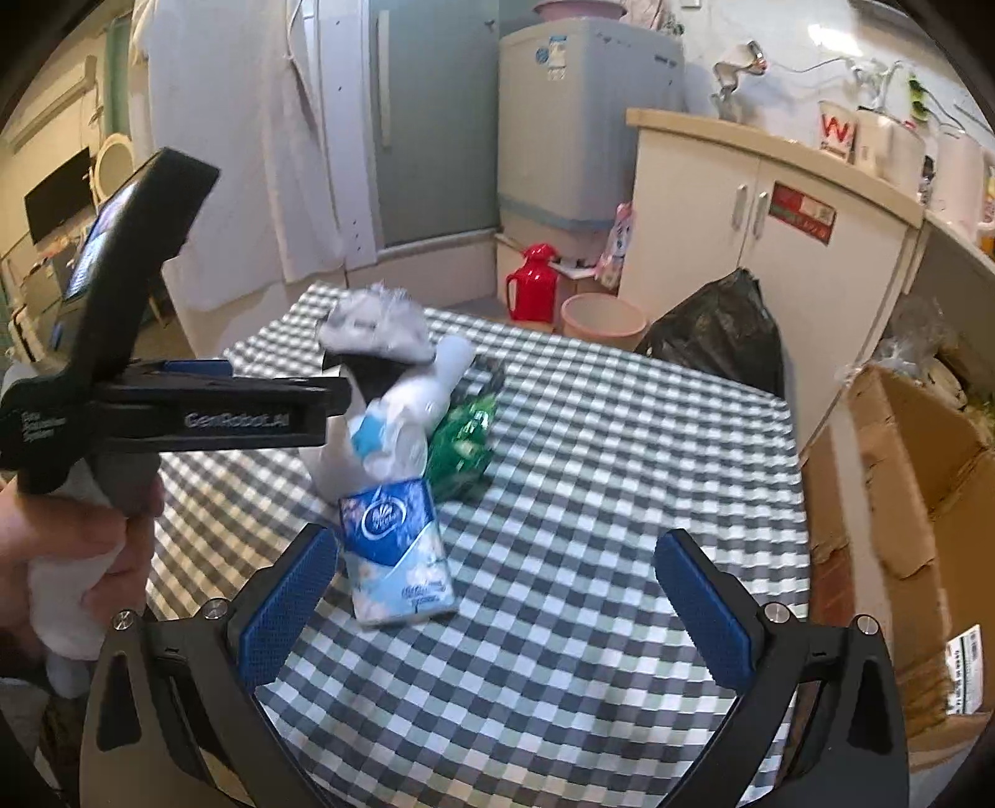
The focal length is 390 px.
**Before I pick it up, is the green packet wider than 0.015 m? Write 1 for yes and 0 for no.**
1

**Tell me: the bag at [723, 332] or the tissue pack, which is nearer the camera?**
the tissue pack

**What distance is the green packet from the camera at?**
0.230 m

